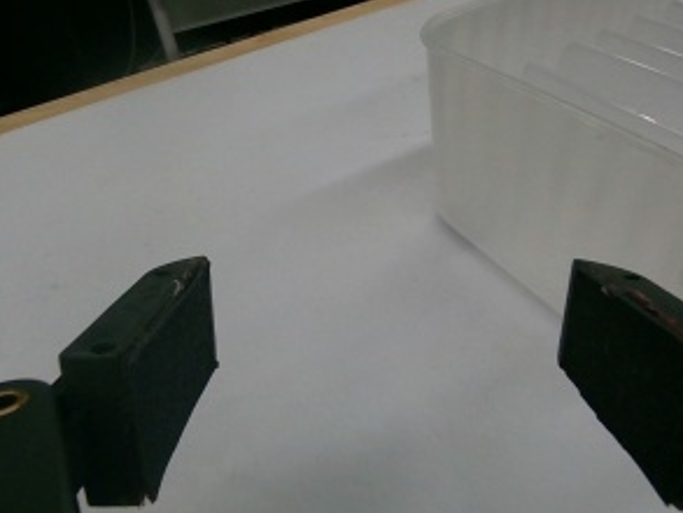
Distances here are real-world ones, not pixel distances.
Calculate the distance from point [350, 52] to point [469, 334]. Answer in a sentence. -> The distance of point [350, 52] from point [469, 334] is about 27.9 cm.
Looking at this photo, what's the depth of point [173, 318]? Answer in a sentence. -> Along the camera's viewing axis, point [173, 318] is 8.0 cm out.
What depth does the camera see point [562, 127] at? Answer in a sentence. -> Point [562, 127] is at a depth of 15.9 cm.
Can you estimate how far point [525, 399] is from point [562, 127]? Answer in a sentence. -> The segment joining point [562, 127] and point [525, 399] has a length of 9.8 cm.
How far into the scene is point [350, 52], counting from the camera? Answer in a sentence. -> From the lens, point [350, 52] is about 40.4 cm away.
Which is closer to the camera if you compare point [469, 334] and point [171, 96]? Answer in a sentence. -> Weighing point [469, 334] against point [171, 96] for camera distance, the nearer is point [469, 334].
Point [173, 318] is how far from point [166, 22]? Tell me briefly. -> Straight-line distance, point [166, 22] to point [173, 318]: 166.4 cm.
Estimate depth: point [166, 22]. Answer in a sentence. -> Seen from the camera, point [166, 22] lies at a depth of 150.4 cm.
